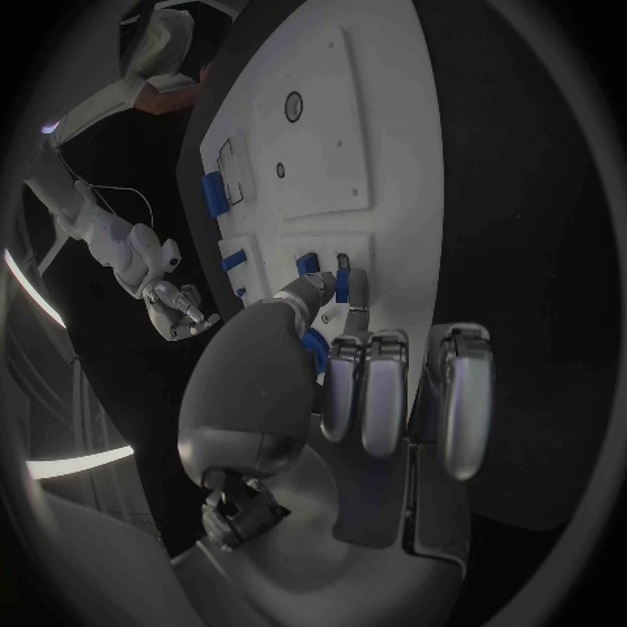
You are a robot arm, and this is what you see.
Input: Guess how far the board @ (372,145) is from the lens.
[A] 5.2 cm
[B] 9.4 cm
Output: [B]
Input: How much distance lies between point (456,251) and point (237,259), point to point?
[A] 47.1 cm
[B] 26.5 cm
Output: [B]
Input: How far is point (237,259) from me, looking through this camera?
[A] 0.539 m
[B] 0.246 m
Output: [B]
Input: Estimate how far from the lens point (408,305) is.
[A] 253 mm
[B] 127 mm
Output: [B]
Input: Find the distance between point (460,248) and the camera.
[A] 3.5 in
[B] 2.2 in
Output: [A]
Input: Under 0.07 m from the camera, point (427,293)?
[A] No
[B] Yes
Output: [A]
